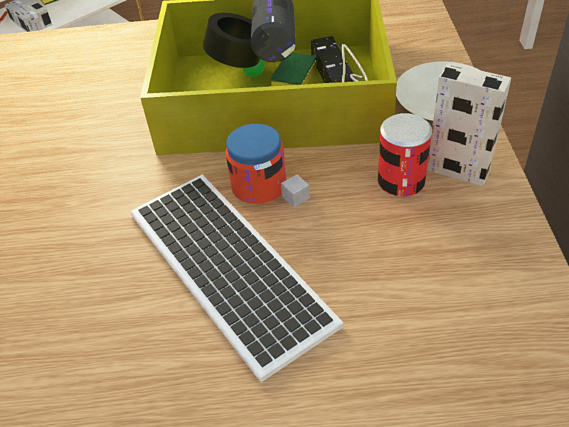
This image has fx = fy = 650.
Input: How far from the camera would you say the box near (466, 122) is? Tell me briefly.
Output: Around 930 mm.
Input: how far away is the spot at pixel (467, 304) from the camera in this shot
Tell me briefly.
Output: 851 mm, roughly.
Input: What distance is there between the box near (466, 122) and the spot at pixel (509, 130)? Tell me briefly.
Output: roughly 1364 mm
